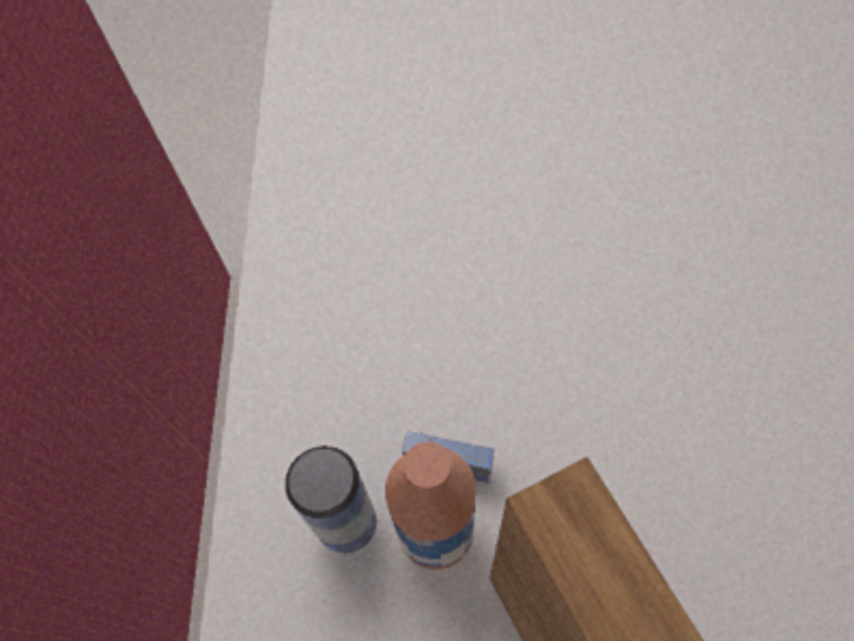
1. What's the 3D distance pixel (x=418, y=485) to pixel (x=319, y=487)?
3.7 inches
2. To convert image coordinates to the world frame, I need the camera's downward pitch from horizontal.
61 degrees
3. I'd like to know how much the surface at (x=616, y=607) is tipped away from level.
0 degrees
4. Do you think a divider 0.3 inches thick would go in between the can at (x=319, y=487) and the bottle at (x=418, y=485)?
Yes
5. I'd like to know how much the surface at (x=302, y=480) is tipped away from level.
1 degree
